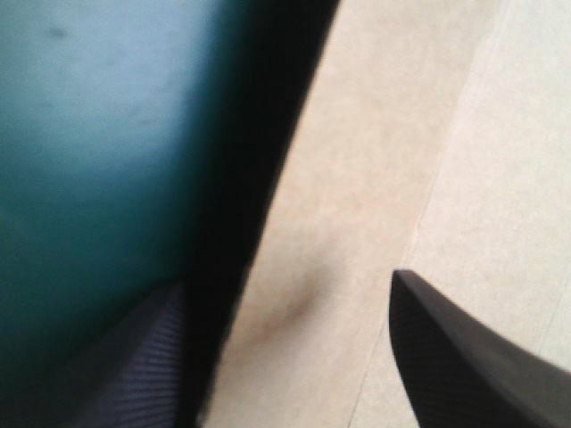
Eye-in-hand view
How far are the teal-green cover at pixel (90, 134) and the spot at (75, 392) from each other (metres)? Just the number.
0.054
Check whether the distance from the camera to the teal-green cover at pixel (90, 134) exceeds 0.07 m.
Yes.
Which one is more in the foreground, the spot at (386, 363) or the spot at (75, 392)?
spot at (75, 392)
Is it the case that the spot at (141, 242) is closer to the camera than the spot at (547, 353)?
Yes.
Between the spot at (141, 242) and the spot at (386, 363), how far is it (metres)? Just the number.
0.131
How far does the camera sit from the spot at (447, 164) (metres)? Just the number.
0.185
